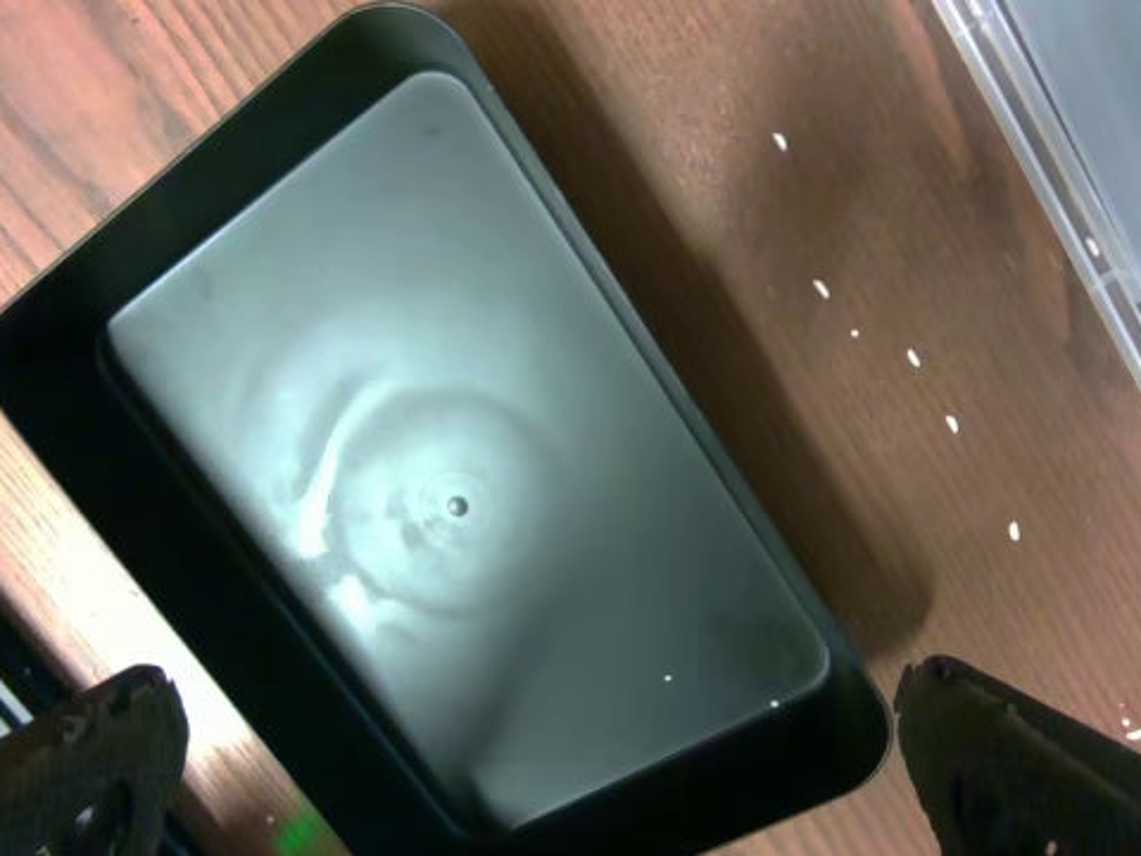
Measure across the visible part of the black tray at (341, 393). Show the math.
Physical size ~ 18.6 cm
Opposite edges: (200, 658), (664, 360)
Size in pixels = sqrt((664 - 200)**2 + (658 - 360)**2) = 551 px
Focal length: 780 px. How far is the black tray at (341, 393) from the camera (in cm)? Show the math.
Distance = focal length * physical size / size in pixels = 780 * 18.6 / 551 = 26.3 cm
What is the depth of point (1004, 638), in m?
0.262
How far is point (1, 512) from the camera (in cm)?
30.7
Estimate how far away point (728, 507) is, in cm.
26.1
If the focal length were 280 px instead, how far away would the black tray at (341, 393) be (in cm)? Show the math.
Distance = focal length * physical size / size in pixels = 280 * 18.6 / 551 = 9.5 cm
